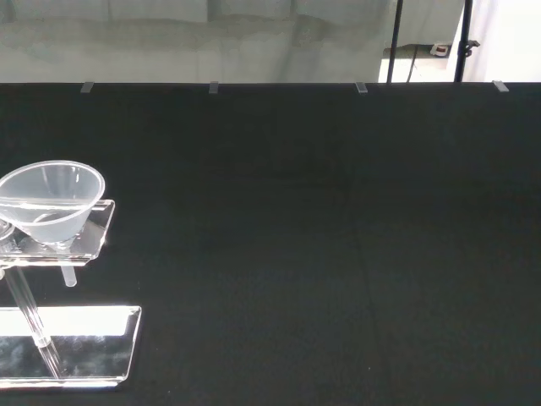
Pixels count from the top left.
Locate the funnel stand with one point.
x=68, y=347
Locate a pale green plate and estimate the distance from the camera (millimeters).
pale green plate not visible
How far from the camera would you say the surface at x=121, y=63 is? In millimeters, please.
1219
